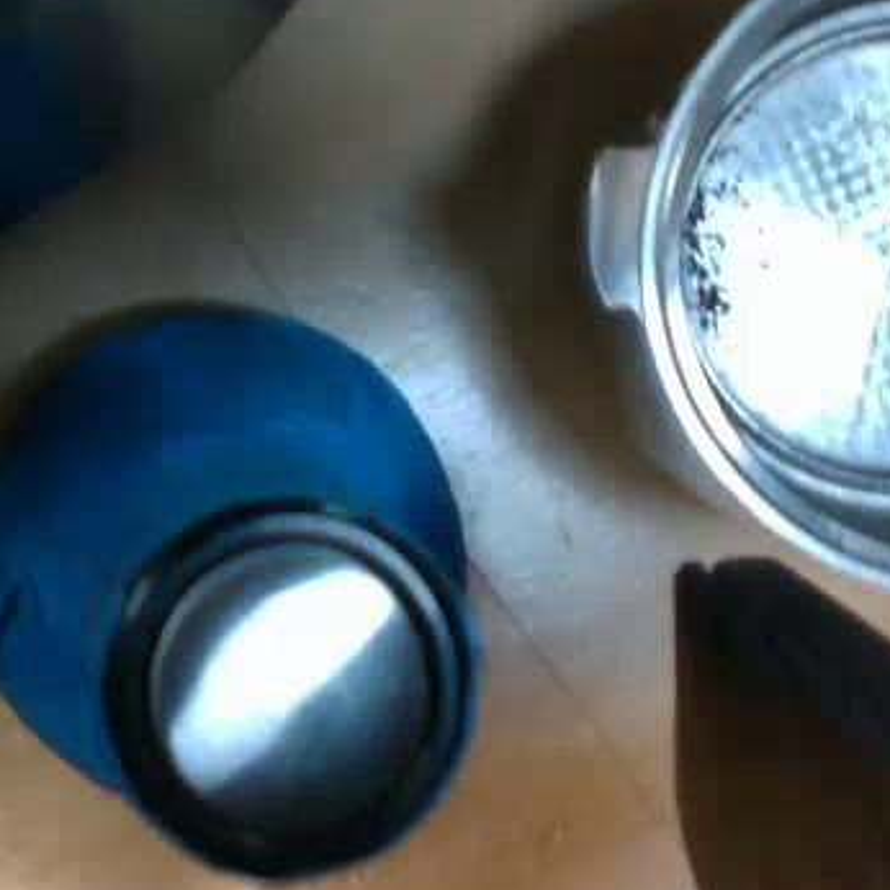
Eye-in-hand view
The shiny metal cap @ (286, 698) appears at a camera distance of 9.9 centimeters.
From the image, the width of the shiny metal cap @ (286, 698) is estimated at 2.2 centimeters.
